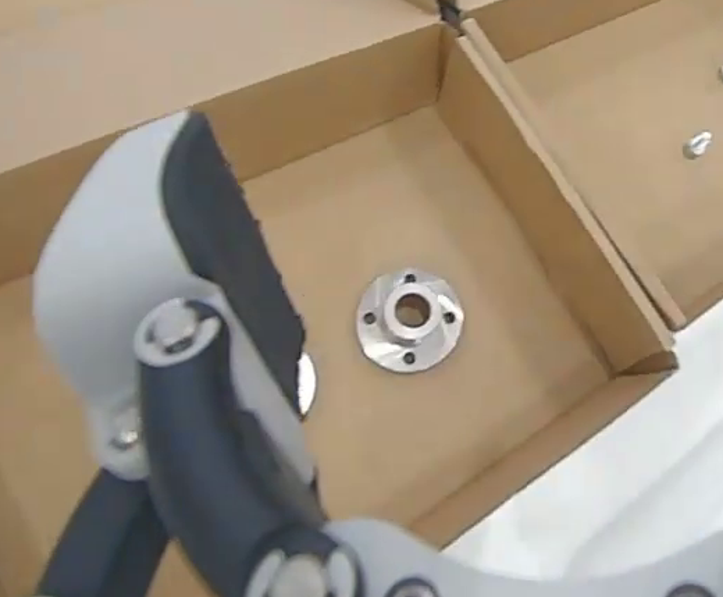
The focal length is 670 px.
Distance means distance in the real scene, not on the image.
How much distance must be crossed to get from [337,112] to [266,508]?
0.335 m

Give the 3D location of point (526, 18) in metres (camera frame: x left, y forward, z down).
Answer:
(-0.100, 0.396, -0.176)

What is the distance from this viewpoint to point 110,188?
10.1 centimetres

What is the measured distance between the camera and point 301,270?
38.5 cm

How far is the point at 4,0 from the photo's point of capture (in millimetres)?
487

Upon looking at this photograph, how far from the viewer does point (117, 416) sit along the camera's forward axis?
0.096 m

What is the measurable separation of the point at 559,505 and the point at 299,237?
19.8 centimetres

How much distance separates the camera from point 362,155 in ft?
1.329

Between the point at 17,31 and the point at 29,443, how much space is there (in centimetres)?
27.6

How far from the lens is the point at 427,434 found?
0.363 metres

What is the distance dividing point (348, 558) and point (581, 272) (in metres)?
0.310

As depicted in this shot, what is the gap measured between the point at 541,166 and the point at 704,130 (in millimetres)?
171

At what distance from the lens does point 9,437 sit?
0.360 metres

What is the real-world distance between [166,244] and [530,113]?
0.290 m

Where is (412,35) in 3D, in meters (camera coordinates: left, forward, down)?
(-0.024, 0.360, -0.145)

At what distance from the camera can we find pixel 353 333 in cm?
37.6

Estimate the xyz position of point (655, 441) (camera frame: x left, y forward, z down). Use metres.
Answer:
(-0.160, 0.364, 0.083)

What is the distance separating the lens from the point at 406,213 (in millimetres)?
396
